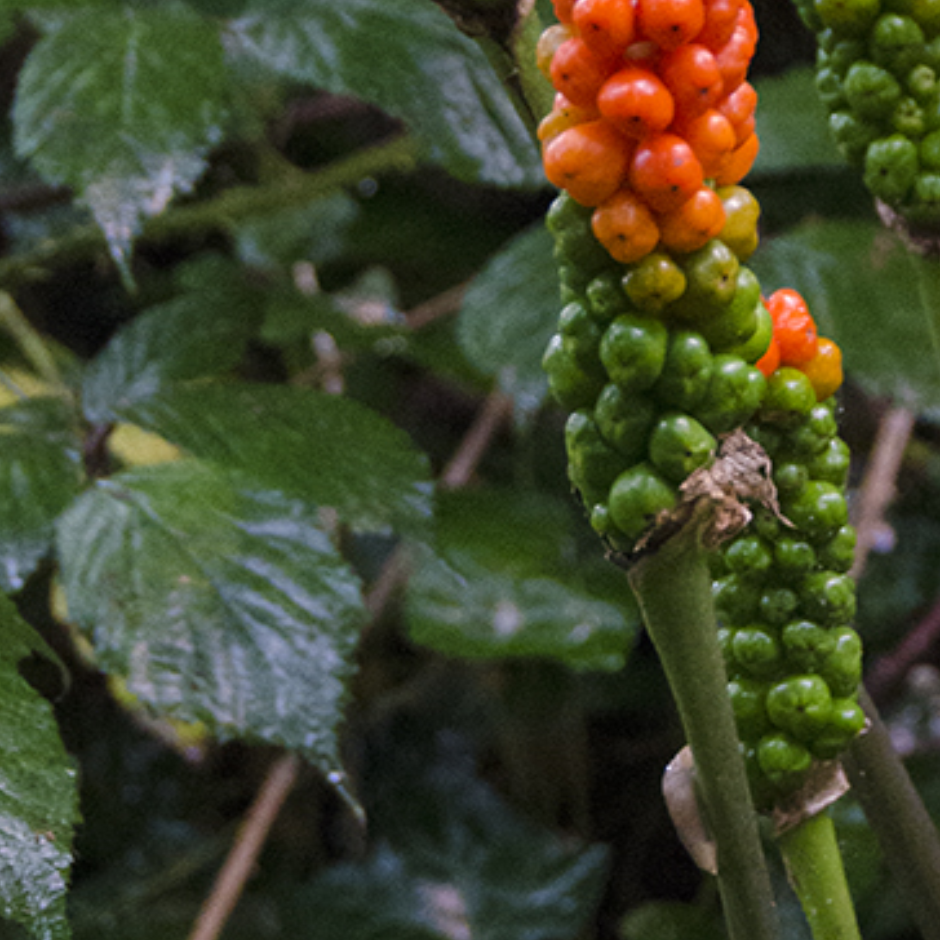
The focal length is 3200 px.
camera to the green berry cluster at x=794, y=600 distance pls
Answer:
Approx. 262 mm
